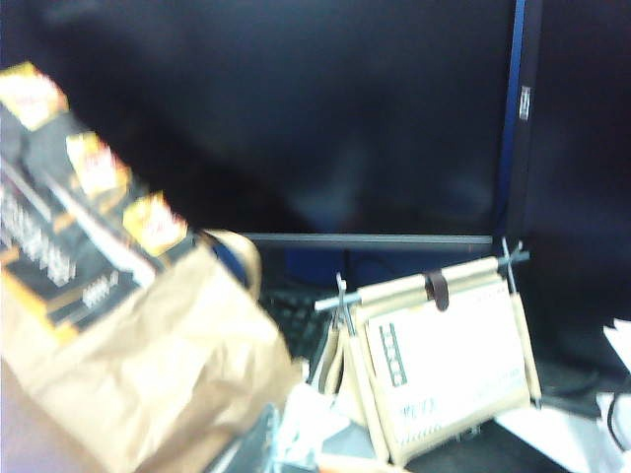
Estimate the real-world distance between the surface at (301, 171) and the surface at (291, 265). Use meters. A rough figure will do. 0.18 metres
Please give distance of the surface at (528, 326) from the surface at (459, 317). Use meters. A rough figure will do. 0.13 metres
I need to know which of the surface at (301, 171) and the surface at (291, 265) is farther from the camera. the surface at (291, 265)
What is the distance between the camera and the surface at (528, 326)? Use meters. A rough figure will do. 0.52 metres
